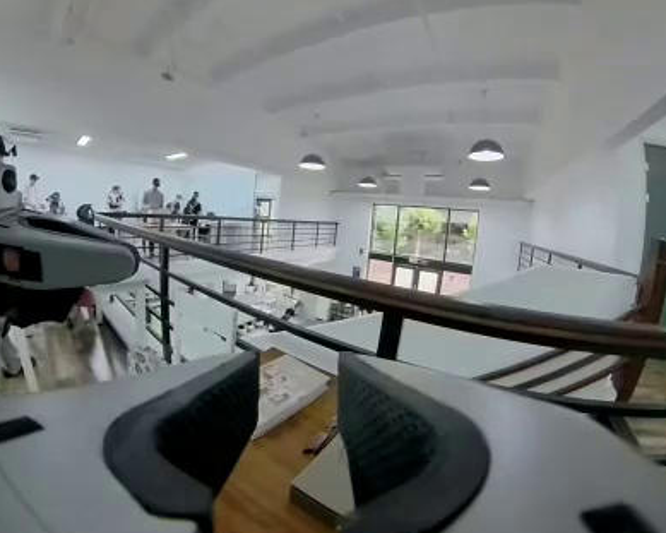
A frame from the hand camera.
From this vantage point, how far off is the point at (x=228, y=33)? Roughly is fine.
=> 106 inches from the camera.
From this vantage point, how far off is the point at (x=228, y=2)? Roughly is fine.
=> 81 inches from the camera.
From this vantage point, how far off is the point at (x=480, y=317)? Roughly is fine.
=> 25 inches from the camera.
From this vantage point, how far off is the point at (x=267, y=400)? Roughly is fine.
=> 23 inches from the camera.
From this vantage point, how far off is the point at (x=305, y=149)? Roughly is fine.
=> 224 inches from the camera.
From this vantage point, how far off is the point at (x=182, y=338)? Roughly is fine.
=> 42 inches from the camera.
